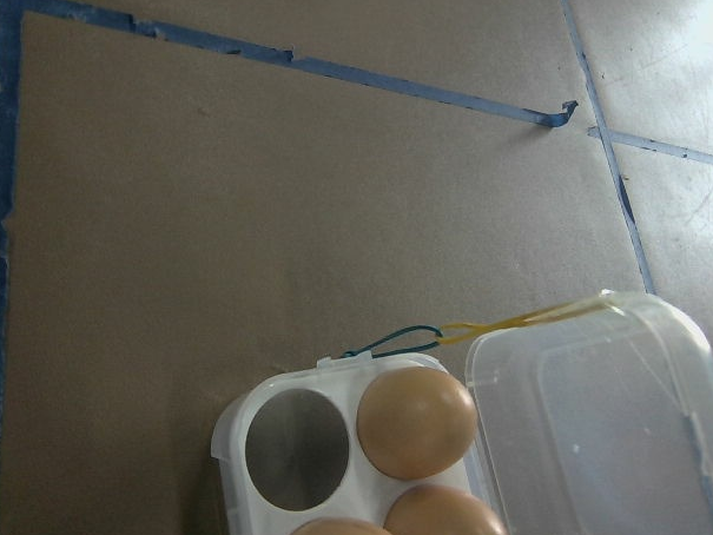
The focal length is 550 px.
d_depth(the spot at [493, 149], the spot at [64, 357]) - 16.1 cm
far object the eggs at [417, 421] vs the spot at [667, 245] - the spot at [667, 245]
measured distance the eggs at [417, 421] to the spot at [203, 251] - 11.5 cm
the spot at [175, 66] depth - 26.0 cm
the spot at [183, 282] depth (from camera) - 22.9 cm
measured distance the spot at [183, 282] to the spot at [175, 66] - 10.7 cm
